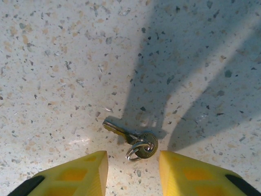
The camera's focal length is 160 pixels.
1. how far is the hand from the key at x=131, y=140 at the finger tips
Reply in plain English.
The distance from the fingertips to the key at x=131, y=140 is 0.4in.
